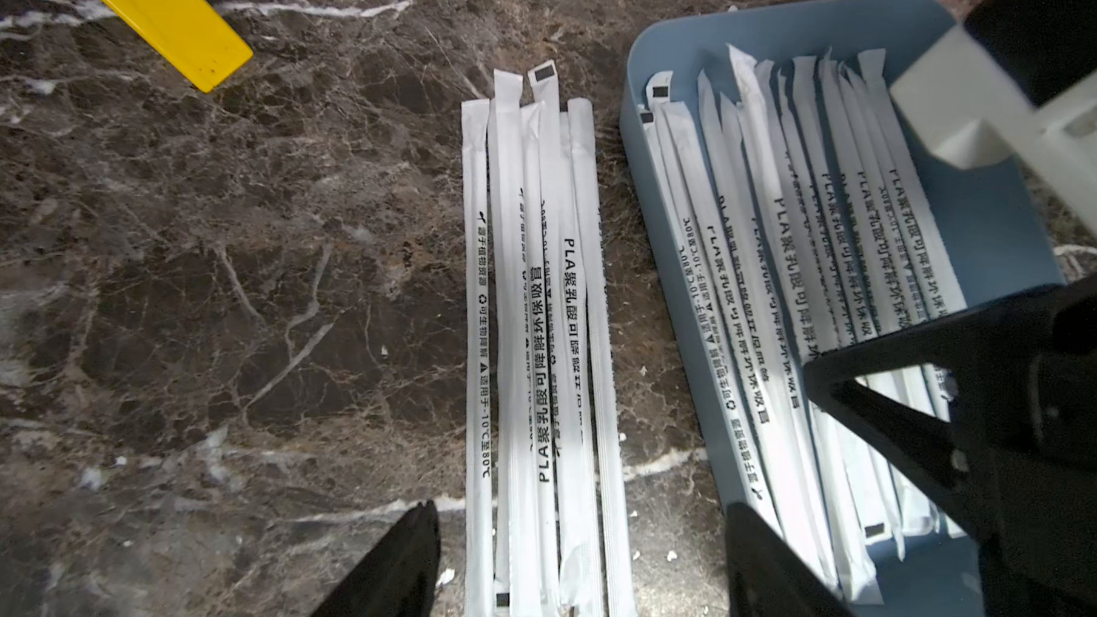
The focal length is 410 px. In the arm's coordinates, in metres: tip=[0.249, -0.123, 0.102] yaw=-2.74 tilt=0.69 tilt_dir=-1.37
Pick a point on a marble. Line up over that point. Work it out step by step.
Marble: pixel (219, 314)
Going straight down, the gripper lands at: (540, 456)
Error right in the image ≈ -0.138 m
Error up in the image ≈ 0.058 m
Image right, in the arm's axes = (cos(yaw), sin(yaw)) = (cos(-2.74), sin(-2.74)) = (-0.920, -0.391)
Image up, in the arm's axes = (-sin(yaw), cos(yaw)) = (0.391, -0.920)
Move = error right × image right + error up × image up = -0.138 × (-0.920, -0.391) + 0.058 × (0.391, -0.920) = (0.150, 0.001) m
Goal = tip + move = (0.249, -0.123) + (0.150, 0.001) = (0.399, -0.122) m
Length of the move = √(0.150² + 0.001²) = 0.150 m
Lined up to begin with (within 0.02 m)? 0.150 ≥ 0.02, so no
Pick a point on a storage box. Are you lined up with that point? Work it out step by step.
Storage box: pixel (989, 226)
Going straight down, the gripper lands at: (540, 456)
Error right in the image ≈ 0.226 m
Error up in the image ≈ 0.101 m
Image right, in the arm's axes = (cos(yaw), sin(yaw)) = (cos(-2.74), sin(-2.74)) = (-0.920, -0.391)
Image up, in the arm's axes = (-sin(yaw), cos(yaw)) = (0.391, -0.920)
Move = error right × image right + error up × image up = 0.226 × (-0.920, -0.391) + 0.101 × (0.391, -0.920) = (-0.168, -0.181) m
Goal = tip + move = (0.249, -0.123) + (-0.168, -0.181) = (0.081, -0.304) m
Length of the move = √((-0.168)² + (-0.181)²) = 0.247 m
Lined up (within 0.02 m)? 0.247 ≥ 0.02, so no
